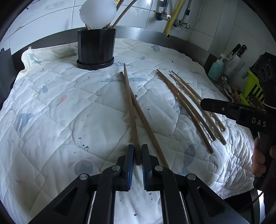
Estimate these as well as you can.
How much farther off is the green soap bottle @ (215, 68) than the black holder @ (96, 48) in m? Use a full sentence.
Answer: The difference in camera distance, the green soap bottle @ (215, 68) minus the black holder @ (96, 48), is 0.198 metres.
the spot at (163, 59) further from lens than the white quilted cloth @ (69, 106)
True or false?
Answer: true
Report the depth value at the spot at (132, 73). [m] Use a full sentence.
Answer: From the viewpoint of this photo, the spot at (132, 73) is 0.251 metres away.
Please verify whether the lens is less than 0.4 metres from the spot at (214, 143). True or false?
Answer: true
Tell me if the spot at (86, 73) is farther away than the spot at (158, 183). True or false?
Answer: true
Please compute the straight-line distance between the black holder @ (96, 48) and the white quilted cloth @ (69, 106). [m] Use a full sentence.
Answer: The 3D distance between the black holder @ (96, 48) and the white quilted cloth @ (69, 106) comes to 0.163 metres.
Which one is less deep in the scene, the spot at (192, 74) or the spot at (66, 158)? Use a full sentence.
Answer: Measured from the camera, the closer of the spot at (192, 74) and the spot at (66, 158) is the spot at (66, 158).
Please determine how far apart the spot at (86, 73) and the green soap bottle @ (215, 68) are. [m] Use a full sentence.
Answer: The segment joining the spot at (86, 73) and the green soap bottle @ (215, 68) has a length of 0.582 metres.
